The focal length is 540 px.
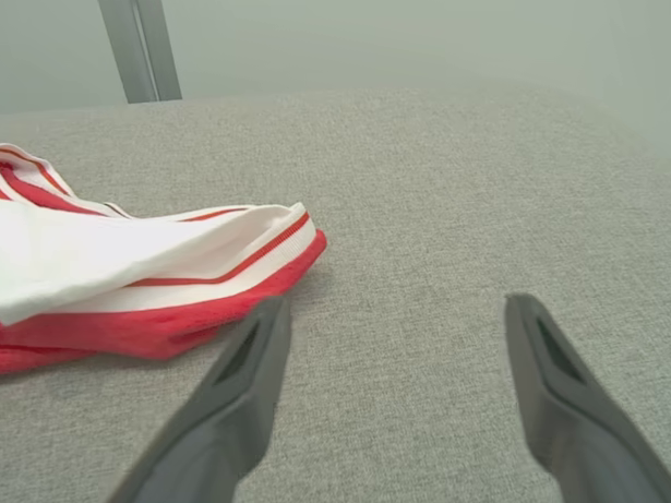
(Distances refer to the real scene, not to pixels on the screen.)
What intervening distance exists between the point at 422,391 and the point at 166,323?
0.104m

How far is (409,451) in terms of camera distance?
7.69 inches

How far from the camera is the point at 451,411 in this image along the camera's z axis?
208 millimetres

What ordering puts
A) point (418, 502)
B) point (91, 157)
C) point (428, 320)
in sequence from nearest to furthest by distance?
point (418, 502)
point (428, 320)
point (91, 157)

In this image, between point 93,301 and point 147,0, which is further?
point 147,0

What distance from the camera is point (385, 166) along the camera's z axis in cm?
35.5

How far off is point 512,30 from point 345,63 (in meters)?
0.243

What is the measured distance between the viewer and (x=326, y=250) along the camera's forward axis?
282mm

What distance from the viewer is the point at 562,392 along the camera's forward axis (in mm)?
81

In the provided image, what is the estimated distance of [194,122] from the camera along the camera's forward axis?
0.409 m

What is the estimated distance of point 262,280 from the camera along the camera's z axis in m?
0.223

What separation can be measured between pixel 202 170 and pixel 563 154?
24.9cm

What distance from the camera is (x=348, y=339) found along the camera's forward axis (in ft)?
0.773

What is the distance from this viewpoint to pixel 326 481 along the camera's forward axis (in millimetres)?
188

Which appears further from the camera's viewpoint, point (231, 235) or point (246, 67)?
point (246, 67)

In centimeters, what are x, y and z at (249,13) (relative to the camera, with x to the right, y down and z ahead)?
(-10.8, -30.2, 69.9)

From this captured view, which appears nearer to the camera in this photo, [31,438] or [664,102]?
[31,438]

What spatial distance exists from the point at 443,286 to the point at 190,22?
0.581m

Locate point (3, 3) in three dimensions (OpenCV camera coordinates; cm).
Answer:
(-38.7, -29.0, 65.5)

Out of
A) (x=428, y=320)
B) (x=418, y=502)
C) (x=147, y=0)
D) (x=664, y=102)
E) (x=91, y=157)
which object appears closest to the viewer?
(x=418, y=502)

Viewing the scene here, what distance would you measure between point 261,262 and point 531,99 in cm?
33.7

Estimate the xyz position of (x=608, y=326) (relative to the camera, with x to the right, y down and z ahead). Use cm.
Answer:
(12.9, 3.5, 24.4)

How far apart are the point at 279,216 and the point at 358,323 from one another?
0.194 feet
